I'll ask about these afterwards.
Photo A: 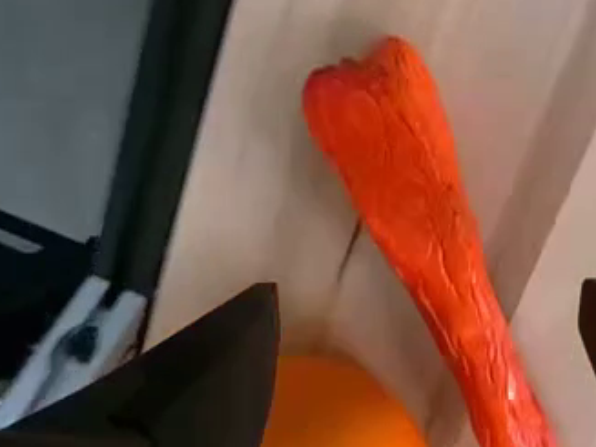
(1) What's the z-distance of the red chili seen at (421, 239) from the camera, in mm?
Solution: 139 mm
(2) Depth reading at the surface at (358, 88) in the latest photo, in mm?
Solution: 131 mm
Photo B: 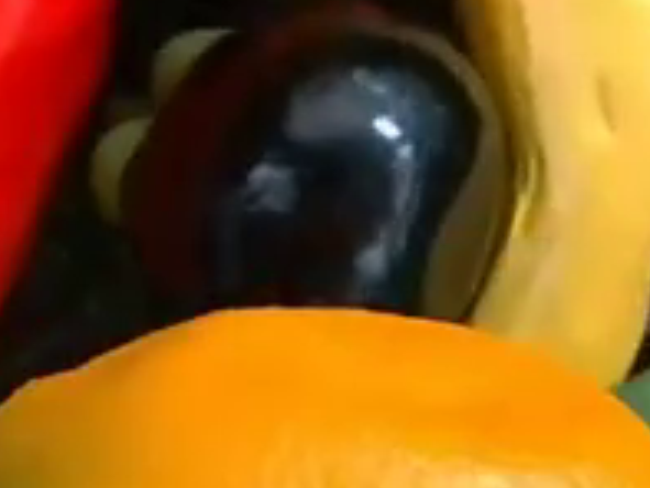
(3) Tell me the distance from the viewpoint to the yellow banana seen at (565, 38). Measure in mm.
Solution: 192 mm
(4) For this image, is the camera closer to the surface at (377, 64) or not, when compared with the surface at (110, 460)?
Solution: Nope
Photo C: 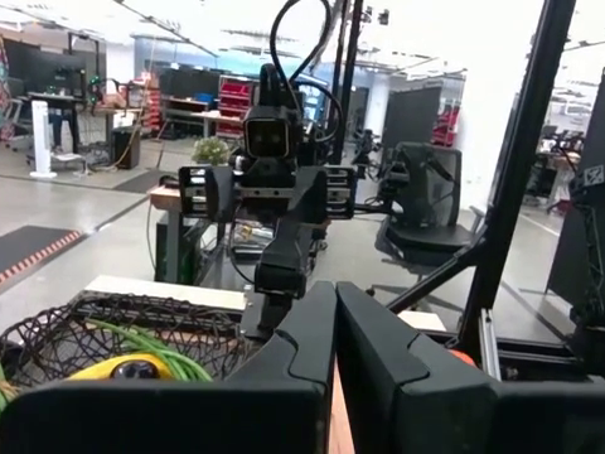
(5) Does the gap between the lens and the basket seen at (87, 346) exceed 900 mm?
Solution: Nope
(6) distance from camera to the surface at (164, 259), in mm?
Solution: 2067 mm
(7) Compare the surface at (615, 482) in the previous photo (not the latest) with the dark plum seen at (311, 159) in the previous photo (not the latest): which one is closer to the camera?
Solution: The surface at (615, 482) in the previous photo (not the latest)
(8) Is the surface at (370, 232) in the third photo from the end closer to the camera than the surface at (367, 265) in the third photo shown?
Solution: Yep
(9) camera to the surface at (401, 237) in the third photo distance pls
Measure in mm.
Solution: 2480 mm
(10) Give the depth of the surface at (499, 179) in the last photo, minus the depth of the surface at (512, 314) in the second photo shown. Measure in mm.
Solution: 473 mm
